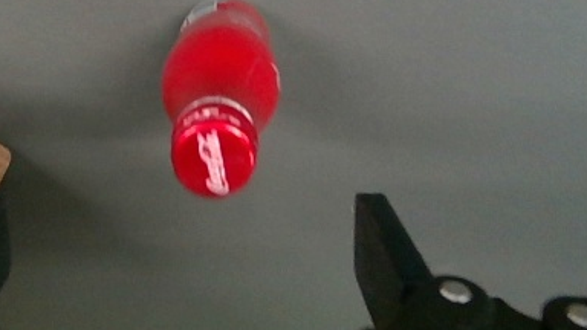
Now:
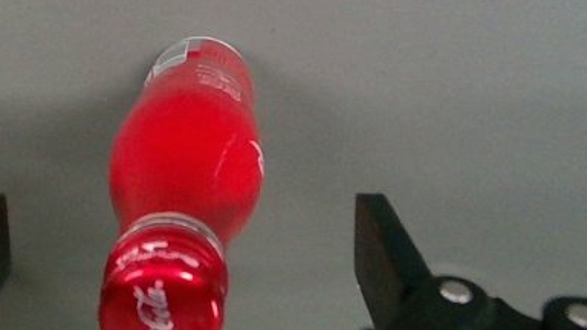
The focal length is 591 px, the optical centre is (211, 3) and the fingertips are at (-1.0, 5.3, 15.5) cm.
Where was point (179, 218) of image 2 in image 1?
[224, 99]
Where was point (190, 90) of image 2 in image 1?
[224, 25]
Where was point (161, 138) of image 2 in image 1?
[206, 55]
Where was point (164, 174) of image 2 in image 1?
[210, 75]
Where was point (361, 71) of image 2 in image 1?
[361, 27]
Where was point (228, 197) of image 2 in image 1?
[256, 98]
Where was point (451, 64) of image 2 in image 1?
[437, 24]
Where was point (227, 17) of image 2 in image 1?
out of view
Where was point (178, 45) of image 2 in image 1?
[207, 0]
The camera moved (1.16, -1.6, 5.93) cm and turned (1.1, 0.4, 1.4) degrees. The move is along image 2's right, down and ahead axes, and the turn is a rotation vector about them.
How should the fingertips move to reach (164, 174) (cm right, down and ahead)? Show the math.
Match in image 1: (210, 75)
Lens distortion: small
With the camera's turn undone = (210, 75) rotated by (-1.1, -0.4, -1.4) degrees = (208, 87)
Parallax in y = 87 − 174 = -87 px
Pixels from centre = 87 − 3 = 84 px
Depth = (focal length × move down − pixels from centre × move ahead) / parallax = (591 × (-1.6) − 84 × 5.93) / (-87) = (-945.6 − 498.12) / (-87) = -1443.72 / (-87) = 16.6 cm
Right of the camera = (x − centre x) × depth / focal length = (164 − 211) × 16.6 / 591 = -1.3 cm
Down from the camera = (y − centre y) × depth / focal length = (174 − 3) × 16.6 / 591 = 4.8 cm
Offset = (right, down, depth) − fingertips = (-1.3, 4.8, 16.6) − (-1.0, 5.3, 15.5) = (-0.3, -0.5, 1.1) cm
Between the fingers? maybe
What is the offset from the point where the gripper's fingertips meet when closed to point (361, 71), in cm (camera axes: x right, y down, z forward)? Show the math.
Match in image 1: (361, 27)
Lens distortion: small
With the camera's turn undone = (361, 27) rotated by (-1.1, -0.4, -1.4) degrees = (357, 35)
Parallax in y = 35 − 71 = -36 px
Pixels from centre = 35 − 3 = 32 px
Depth = (focal length × move down − pixels from centre × move ahead) / parallax = (591 × (-1.6) − 32 × 5.93) / (-36) = (-945.6 − 189.76) / (-36) = -1135.36 / (-36) = 31.5 cm
Right of the camera = (x − centre x) × depth / focal length = (361 − 211) × 31.5 / 591 = 8.0 cm
Down from the camera = (y − centre y) × depth / focal length = (71 − 3) × 31.5 / 591 = 3.6 cm
Offset = (right, down, depth) − fingertips = (8.0, 3.6, 31.5) − (-1.0, 5.3, 15.5) = (9.0, -1.7, 16.0) cm
Between the fingers? no
